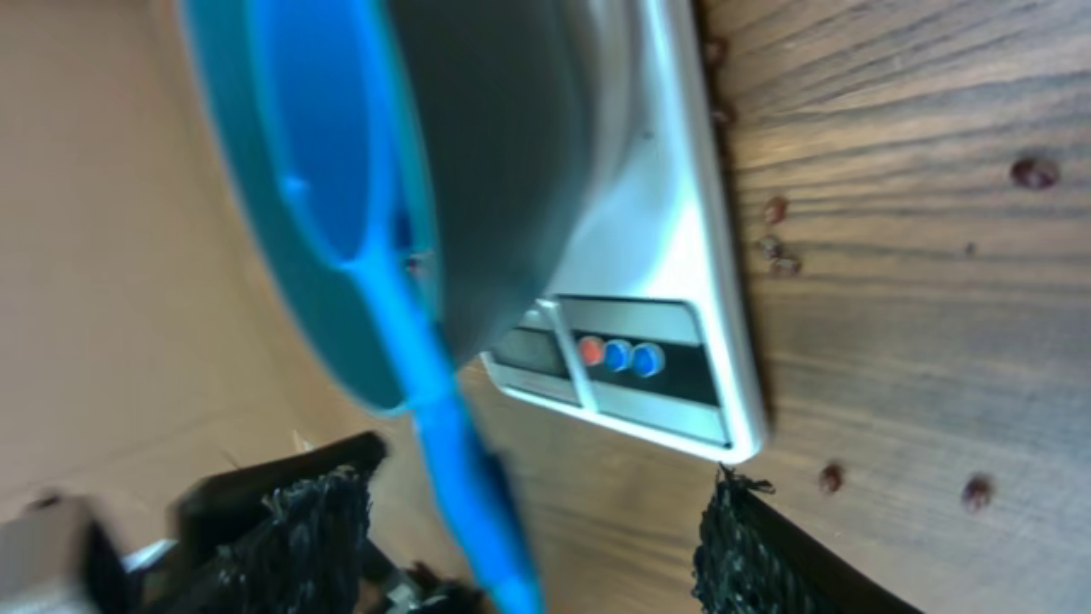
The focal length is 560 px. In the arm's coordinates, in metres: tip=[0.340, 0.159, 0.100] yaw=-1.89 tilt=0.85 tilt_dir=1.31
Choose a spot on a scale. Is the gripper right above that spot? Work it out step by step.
Scale: at (626, 355)
Spot straight below the gripper: (826, 311)
Gap right in the image ~ -0.056 m
Gap up in the image ~ -0.034 m
Image right, in the arm's axes = (cos(yaw), sin(yaw)) = (cos(-1.89), sin(-1.89)) = (-0.314, -0.949)
Image up, in the arm's axes = (-sin(yaw), cos(yaw)) = (0.949, -0.314)
Move = gap right * image right + gap up * image up = -0.056 * (-0.314, -0.949) + (-0.034) * (0.949, -0.314) = (-0.015, 0.064) m
Goal = tip + move = (0.340, 0.159) + (-0.015, 0.064) = (0.325, 0.223) m
Distance to move = sqrt((-0.015)**2 + 0.064**2) = 0.066 m
Lined up (within 0.02 m)? 0.066 >= 0.02, so no
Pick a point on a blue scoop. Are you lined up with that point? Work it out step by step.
Blue scoop: at (297, 58)
Spot straight below the gripper: (826, 311)
Gap right in the image ~ -0.135 m
Gap up in the image ~ 0.064 m
Image right, in the arm's axes = (cos(yaw), sin(yaw)) = (cos(-1.89), sin(-1.89)) = (-0.314, -0.949)
Image up, in the arm's axes = (-sin(yaw), cos(yaw)) = (0.949, -0.314)
Move = gap right * image right + gap up * image up = -0.135 * (-0.314, -0.949) + 0.064 * (0.949, -0.314) = (0.103, 0.108) m
Goal = tip + move = (0.340, 0.159) + (0.103, 0.108) = (0.443, 0.267) m
Distance to move = sqrt(0.103**2 + 0.108**2) = 0.149 m
Lined up (within 0.02 m)? 0.149 >= 0.02, so no
